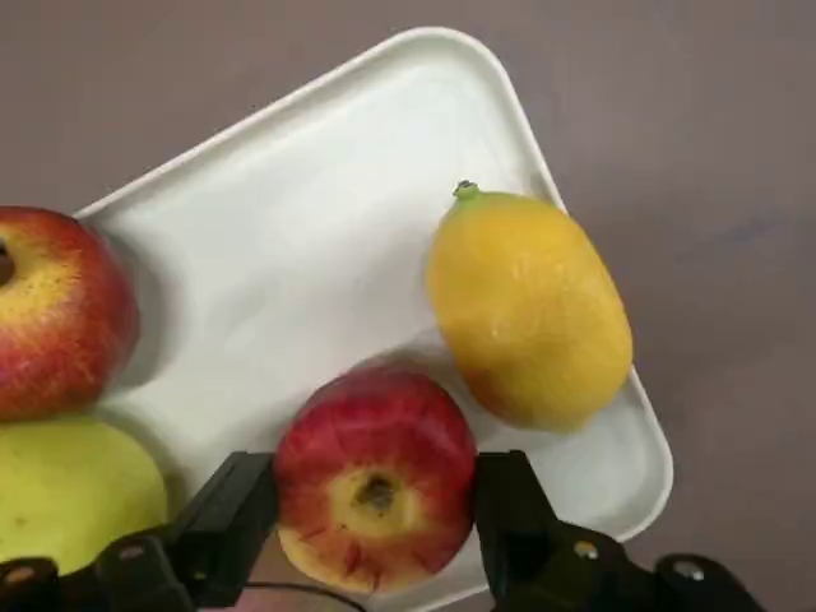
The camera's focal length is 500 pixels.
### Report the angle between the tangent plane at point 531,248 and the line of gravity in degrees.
60

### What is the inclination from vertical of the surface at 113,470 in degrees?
1

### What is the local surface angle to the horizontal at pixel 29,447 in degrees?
76

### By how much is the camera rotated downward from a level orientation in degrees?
81

